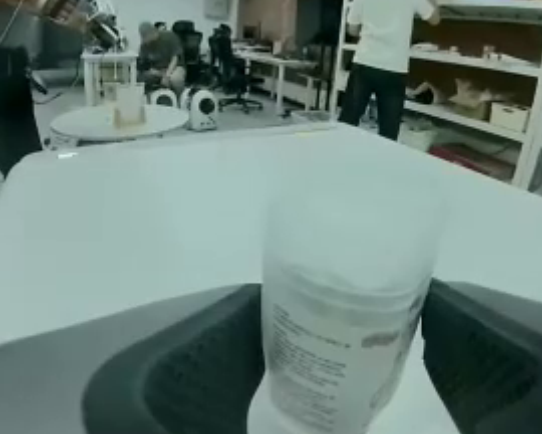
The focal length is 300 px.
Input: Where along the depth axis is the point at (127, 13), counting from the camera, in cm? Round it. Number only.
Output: 501
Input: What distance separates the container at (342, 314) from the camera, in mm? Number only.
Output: 71
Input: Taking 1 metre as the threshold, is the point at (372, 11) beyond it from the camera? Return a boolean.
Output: True
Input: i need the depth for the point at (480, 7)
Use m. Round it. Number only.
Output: 1.47
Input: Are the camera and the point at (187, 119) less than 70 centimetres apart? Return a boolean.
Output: False
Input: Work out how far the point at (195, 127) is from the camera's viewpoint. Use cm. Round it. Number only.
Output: 329
